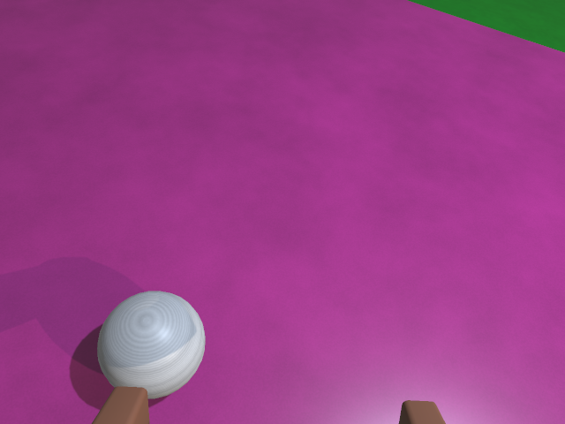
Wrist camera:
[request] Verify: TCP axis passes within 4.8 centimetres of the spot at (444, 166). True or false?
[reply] False
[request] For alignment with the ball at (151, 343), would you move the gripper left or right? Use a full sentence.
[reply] The side of the gripper that the ball at (151, 343) is on is the left.
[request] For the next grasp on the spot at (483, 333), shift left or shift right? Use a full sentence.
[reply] To reach the spot at (483, 333), the hand has to go right.
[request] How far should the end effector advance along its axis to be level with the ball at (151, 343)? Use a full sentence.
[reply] To be level with the ball at (151, 343), the gripper must still advance 4.4 centimetres.
